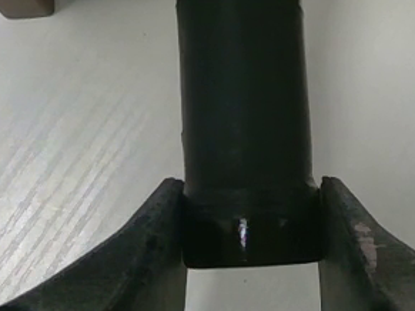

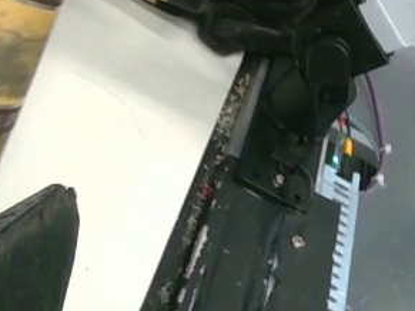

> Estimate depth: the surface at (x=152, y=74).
53.9 cm
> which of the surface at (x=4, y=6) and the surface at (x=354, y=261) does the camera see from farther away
The surface at (x=354, y=261)
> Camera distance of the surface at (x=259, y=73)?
59.5 cm
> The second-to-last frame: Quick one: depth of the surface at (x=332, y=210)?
12.3 cm
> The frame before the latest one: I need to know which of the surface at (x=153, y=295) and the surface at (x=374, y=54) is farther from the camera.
The surface at (x=374, y=54)
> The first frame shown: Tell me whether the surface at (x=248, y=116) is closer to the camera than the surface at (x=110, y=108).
Yes
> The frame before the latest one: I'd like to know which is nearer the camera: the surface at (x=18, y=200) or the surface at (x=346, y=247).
The surface at (x=346, y=247)
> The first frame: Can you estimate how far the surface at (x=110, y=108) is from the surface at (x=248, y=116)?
7.5 cm
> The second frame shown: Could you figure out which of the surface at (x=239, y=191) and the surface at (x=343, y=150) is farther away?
The surface at (x=343, y=150)
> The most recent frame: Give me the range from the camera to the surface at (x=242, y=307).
44.0 cm
